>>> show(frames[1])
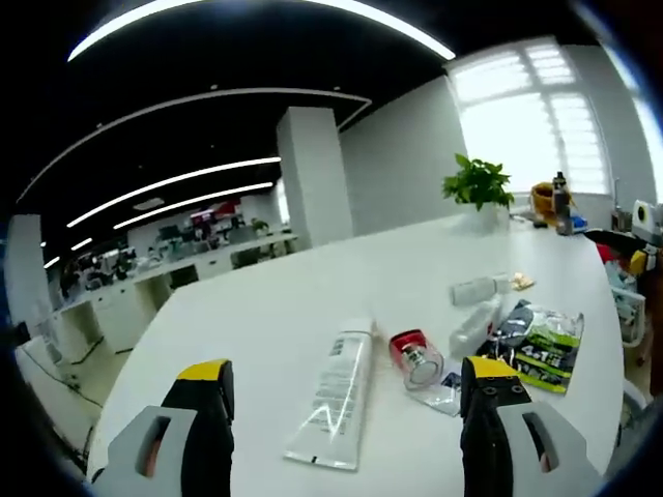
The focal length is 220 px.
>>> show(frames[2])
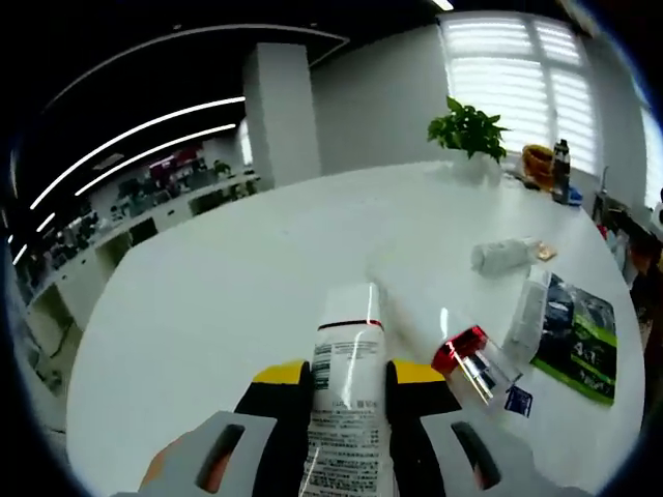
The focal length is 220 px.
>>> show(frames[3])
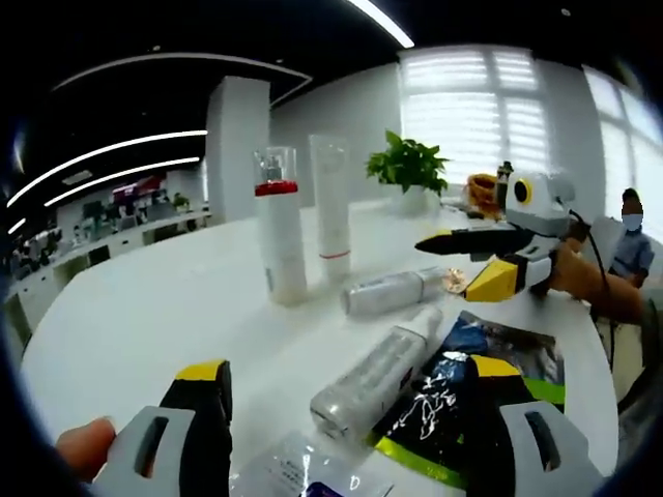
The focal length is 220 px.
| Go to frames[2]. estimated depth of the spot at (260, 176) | 101.9 inches |
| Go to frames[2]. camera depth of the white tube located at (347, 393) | 3.4 inches |
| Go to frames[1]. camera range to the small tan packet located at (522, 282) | 11.9 inches |
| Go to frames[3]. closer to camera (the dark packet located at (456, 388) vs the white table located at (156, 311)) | the dark packet |
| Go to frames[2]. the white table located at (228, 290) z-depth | 9.8 inches |
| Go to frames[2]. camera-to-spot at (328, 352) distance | 4.1 inches |
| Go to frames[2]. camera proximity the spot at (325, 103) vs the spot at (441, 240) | the spot at (441, 240) |
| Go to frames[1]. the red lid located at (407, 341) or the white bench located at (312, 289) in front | the red lid |
